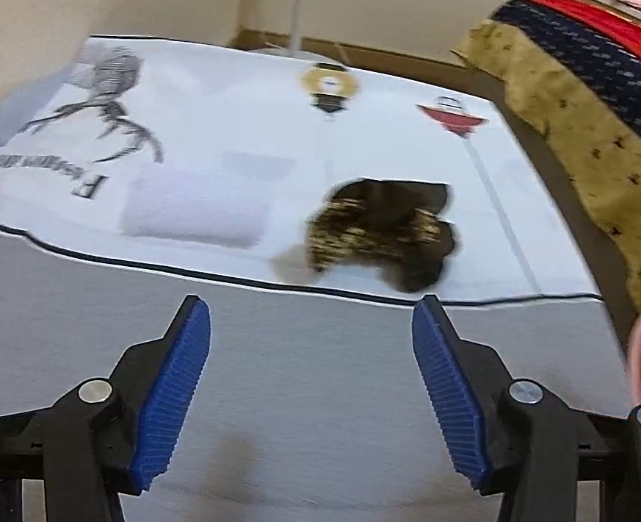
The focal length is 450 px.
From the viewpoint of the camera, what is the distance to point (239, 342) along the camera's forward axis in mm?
221

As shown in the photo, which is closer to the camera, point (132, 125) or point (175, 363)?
point (175, 363)

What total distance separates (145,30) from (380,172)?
1.637 ft

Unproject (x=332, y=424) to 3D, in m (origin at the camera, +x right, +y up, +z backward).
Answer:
(0.005, -0.074, -0.196)

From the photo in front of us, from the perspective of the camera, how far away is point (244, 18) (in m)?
1.34

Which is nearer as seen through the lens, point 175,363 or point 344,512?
point 175,363

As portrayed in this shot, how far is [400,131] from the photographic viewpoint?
0.41 metres

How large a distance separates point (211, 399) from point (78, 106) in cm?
31.6

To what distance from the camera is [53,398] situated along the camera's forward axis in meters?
0.17

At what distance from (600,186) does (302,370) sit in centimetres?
54.6

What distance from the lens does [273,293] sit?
0.811 ft

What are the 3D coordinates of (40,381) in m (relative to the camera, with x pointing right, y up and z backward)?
(-0.129, -0.061, -0.178)

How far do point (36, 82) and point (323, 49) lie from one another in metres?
1.21

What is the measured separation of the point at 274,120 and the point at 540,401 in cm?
36.2

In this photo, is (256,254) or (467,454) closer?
(467,454)

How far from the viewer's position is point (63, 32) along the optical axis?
371mm

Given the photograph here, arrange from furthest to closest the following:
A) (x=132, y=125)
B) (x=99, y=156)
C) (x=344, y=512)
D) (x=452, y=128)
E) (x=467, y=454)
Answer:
(x=452, y=128), (x=132, y=125), (x=99, y=156), (x=344, y=512), (x=467, y=454)

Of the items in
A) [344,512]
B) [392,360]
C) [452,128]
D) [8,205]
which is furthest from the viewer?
[452,128]

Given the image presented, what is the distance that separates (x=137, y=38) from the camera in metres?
0.44

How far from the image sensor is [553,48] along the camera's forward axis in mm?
686

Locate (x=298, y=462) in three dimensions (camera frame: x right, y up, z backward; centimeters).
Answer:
(-0.9, -8.6, -18.0)

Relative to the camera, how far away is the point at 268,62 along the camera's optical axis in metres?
0.45

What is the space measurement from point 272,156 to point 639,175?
459 mm
